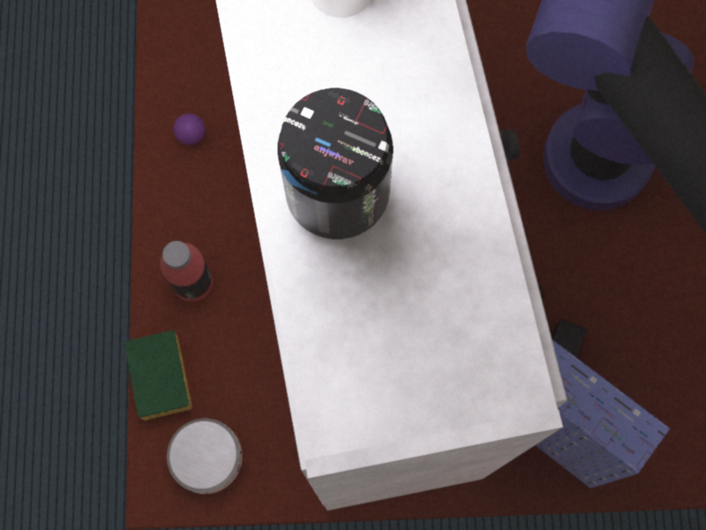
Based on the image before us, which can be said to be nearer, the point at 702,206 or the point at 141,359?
the point at 702,206

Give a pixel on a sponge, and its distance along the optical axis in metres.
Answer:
[158, 375], 1.242 metres

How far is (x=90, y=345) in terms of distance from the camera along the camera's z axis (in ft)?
7.19

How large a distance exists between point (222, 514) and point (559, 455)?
1.304 feet

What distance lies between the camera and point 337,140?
69.8cm

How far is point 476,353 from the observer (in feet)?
2.52

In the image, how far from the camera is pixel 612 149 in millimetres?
1172

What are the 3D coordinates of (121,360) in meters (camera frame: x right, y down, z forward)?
(-0.482, 0.199, 2.183)

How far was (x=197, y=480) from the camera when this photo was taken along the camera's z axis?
1.21 metres

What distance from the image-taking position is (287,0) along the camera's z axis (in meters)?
0.85

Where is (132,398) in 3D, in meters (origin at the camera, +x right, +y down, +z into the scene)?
(-0.266, 0.161, 1.266)

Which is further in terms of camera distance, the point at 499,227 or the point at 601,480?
the point at 601,480

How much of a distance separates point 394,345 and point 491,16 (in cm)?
76.0

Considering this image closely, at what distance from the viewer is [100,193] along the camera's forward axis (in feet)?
7.49

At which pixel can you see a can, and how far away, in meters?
(204,456), 1.212 meters

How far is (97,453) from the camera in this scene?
2.13 m

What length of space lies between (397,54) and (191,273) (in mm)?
469

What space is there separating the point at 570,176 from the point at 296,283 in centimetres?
62.0

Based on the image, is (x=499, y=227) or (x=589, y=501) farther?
(x=589, y=501)
